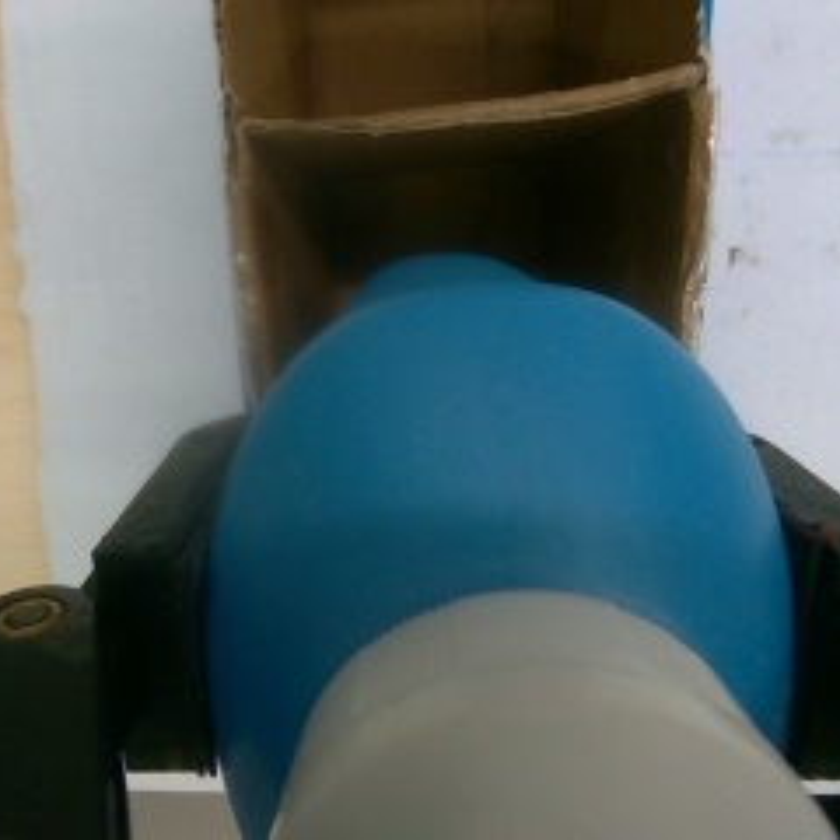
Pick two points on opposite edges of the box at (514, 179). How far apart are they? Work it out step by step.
Actual size ≈ 9.9 cm
Endpoints: (229, 198), (707, 167)
Size in pixels = √((707 − 229)² + (198 − 167)²) = 479 px
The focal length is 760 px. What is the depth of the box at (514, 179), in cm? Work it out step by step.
Distance from the camera = focal length × actual size / size in pixels = 760 × 9.9 / 479 = 15.7 cm
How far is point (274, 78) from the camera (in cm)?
20.7
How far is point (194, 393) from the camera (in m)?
0.341
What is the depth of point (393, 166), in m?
0.254
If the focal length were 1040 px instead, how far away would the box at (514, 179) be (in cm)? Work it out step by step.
Distance from the camera = focal length × actual size / size in pixels = 1040 × 9.9 / 479 = 21.5 cm
